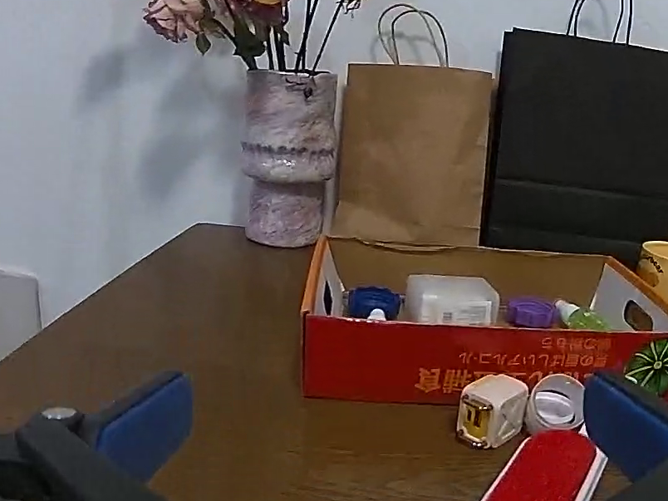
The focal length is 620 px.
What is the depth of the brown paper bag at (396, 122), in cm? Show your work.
True size ≈ 20.6 cm
Edges: (343, 118), (487, 131)
Size in the image = √((487 - 343)² + (131 - 118)²) = 145 px
Depth = focal length · true size / size in the image = 620 · 20.6 / 145 = 88.1 cm
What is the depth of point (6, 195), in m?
0.996
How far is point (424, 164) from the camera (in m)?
0.848
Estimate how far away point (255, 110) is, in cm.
80.7
